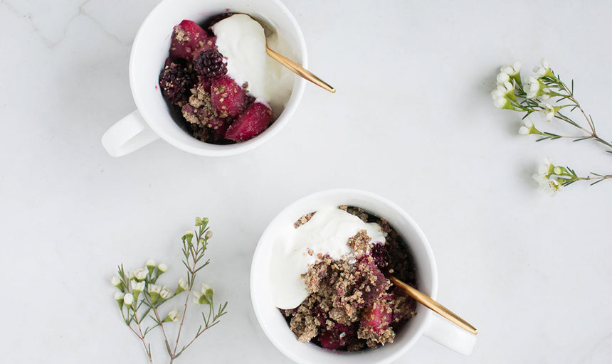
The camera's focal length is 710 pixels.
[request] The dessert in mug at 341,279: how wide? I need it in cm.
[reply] 8.7
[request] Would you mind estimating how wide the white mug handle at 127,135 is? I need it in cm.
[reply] 1.9
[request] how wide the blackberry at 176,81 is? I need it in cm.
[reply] 2.2
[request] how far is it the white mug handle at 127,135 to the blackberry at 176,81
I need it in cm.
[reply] 4.6
